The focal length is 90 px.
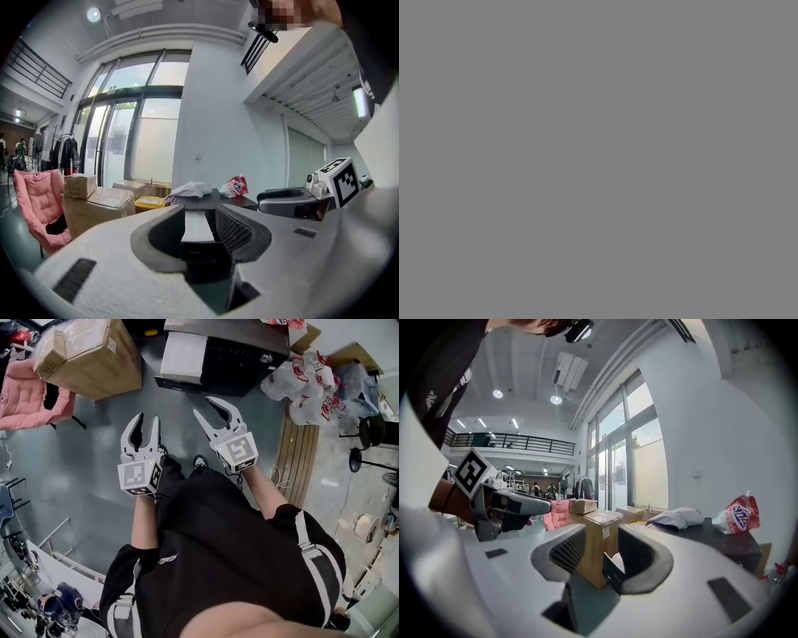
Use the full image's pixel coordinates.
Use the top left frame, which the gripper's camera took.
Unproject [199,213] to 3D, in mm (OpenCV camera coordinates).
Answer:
(7, 327, 506)

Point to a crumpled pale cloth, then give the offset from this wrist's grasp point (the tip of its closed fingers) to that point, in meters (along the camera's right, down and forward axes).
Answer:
(190, 190), offset (-0.070, 0.190, 0.573)

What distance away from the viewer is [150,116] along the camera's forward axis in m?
1.710

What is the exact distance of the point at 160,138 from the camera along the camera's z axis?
168.5 cm

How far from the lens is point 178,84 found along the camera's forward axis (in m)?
1.758

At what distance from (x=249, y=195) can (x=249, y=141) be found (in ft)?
3.119

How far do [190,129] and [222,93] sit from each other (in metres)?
0.971

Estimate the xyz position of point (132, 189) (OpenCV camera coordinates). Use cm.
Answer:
(-96.1, 46.0, 115.8)

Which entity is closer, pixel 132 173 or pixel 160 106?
pixel 132 173

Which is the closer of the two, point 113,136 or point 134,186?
point 134,186

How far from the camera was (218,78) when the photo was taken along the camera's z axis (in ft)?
5.109

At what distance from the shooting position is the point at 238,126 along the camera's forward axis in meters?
1.532

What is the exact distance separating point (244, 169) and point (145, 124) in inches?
80.10

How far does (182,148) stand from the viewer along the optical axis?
140.4 centimetres

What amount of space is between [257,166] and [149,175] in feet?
6.554

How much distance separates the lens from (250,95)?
138.8cm

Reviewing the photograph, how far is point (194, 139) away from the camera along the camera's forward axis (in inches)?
56.46

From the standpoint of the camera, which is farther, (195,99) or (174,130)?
(174,130)
